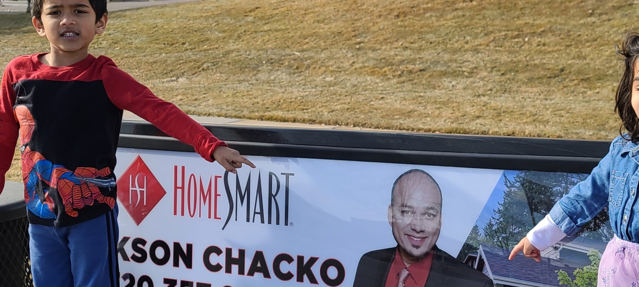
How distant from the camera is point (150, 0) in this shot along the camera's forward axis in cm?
6132

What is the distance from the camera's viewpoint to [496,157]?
2238mm

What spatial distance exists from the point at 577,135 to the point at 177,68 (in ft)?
31.9

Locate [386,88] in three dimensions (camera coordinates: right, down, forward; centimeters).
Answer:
(103, -85, 1358)

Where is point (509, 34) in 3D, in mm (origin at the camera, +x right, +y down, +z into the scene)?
(3655, -2108, 16887)

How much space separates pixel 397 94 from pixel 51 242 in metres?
10.6

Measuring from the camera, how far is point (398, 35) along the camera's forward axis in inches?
704

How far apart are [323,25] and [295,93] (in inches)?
272

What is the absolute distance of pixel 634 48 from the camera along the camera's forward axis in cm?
210

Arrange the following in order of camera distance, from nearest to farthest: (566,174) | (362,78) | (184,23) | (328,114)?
(566,174), (328,114), (362,78), (184,23)

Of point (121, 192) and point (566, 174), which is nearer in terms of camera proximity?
point (566, 174)

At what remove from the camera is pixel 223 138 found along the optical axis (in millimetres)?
2664

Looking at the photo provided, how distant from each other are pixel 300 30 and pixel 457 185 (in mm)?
17510

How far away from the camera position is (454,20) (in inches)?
728

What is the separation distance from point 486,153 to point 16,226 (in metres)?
1.59

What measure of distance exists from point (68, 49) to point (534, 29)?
1535cm

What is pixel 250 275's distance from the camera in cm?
264

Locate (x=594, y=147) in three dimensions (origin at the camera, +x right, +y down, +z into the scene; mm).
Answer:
(700, 11, 2212)

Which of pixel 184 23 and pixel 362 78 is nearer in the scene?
pixel 362 78

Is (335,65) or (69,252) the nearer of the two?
(69,252)

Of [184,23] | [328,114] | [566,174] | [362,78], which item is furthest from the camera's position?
[184,23]

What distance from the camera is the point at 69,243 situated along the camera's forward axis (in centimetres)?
261

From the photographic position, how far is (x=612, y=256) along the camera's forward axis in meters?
2.06
